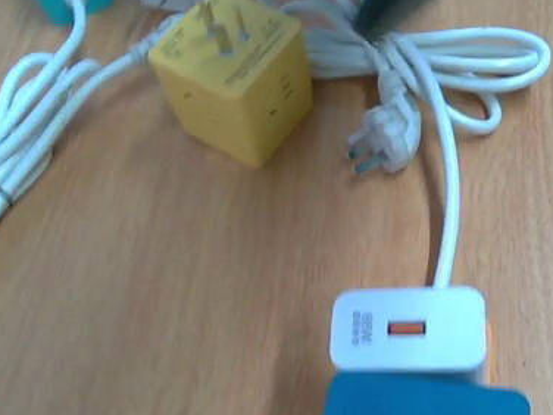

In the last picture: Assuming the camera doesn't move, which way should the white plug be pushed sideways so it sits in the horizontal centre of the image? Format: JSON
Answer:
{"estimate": "left"}
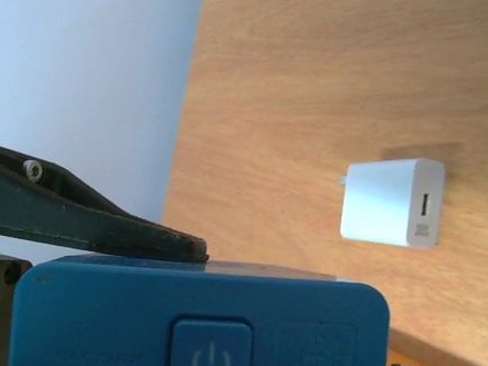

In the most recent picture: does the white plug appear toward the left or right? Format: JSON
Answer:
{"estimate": "right"}
